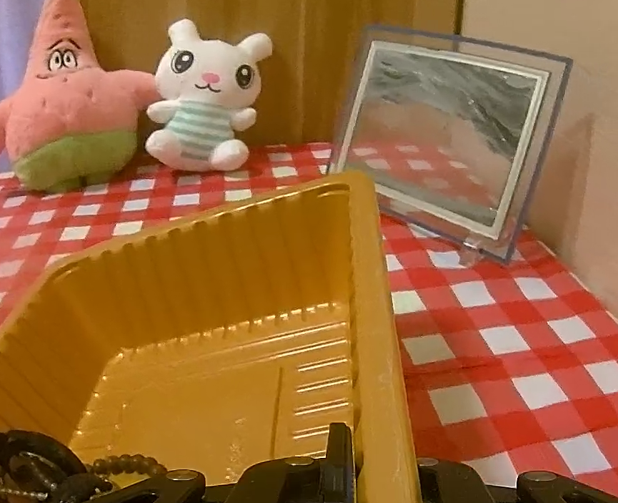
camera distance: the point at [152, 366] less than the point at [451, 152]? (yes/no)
Yes

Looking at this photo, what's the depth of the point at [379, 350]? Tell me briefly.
About 12.7 centimetres.

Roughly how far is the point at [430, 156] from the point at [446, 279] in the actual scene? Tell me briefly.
Roughly 11.6 centimetres.

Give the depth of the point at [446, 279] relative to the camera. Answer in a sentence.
The point at [446, 279] sits about 40.0 centimetres away.

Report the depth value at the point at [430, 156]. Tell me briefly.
About 45.1 centimetres.

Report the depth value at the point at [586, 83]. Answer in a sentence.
It's 38.9 centimetres away.

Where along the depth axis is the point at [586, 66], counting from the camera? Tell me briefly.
About 38.7 centimetres from the camera.

